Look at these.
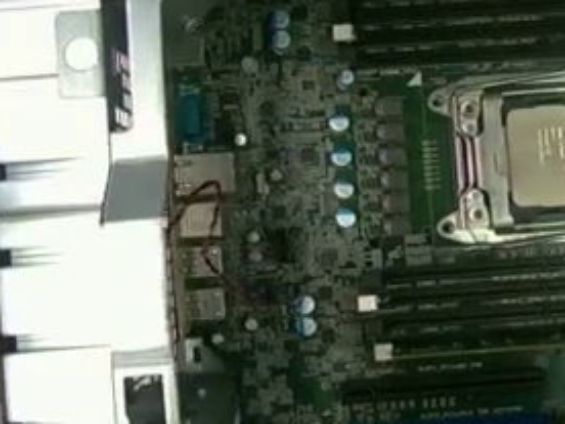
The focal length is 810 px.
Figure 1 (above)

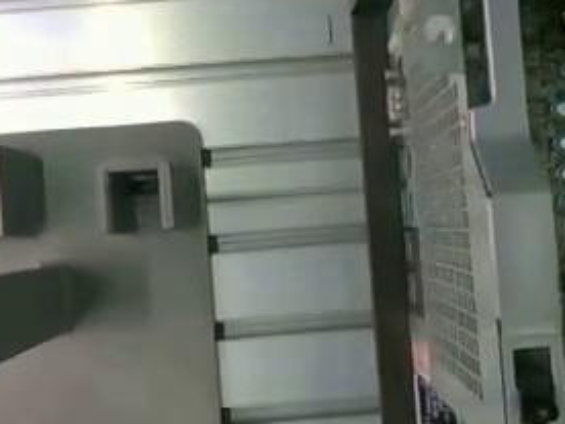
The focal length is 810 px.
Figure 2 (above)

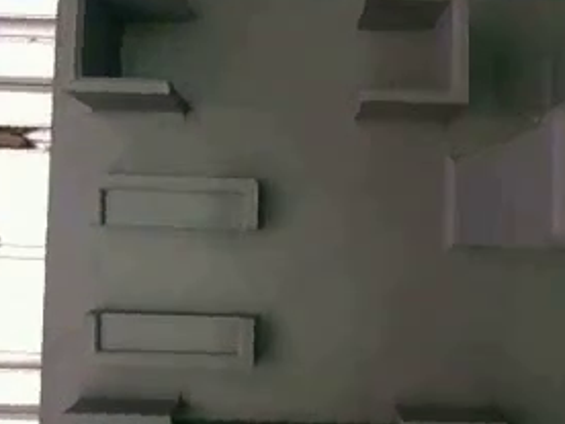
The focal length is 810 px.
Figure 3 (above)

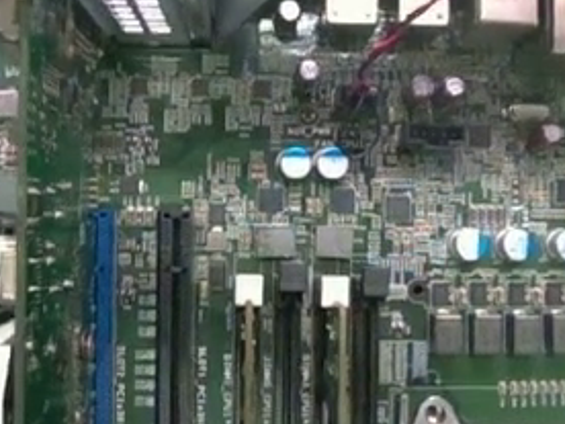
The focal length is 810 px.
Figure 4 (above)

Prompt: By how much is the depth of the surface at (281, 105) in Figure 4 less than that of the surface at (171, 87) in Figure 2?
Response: 16.3 centimetres.

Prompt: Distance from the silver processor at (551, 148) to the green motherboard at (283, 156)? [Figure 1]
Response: About 11.7 centimetres.

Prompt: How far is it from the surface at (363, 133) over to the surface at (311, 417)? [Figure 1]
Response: About 12.6 centimetres.

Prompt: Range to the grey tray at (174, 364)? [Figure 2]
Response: About 36.9 centimetres.

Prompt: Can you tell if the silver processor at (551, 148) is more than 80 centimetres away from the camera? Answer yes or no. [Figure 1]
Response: No.

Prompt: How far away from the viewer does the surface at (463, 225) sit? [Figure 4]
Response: About 21.5 centimetres.

